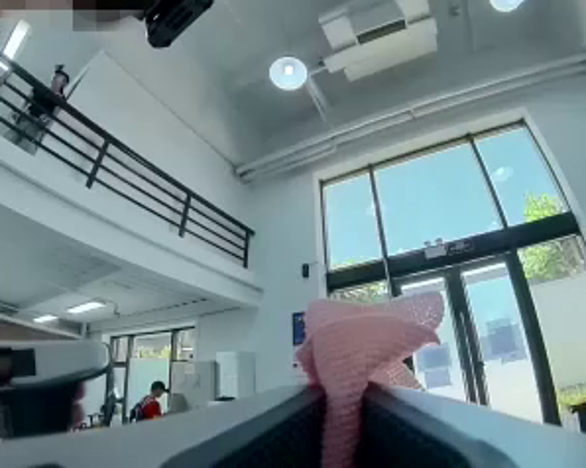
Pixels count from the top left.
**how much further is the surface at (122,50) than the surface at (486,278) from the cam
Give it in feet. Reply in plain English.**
Just about 1.7 ft.

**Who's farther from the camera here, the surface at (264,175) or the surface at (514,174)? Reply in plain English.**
I'd go with the surface at (264,175).

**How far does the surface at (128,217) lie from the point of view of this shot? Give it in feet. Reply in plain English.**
9.3 ft, roughly.

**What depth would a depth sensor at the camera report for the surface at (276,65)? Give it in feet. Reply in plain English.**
I'd estimate 12.5 ft.

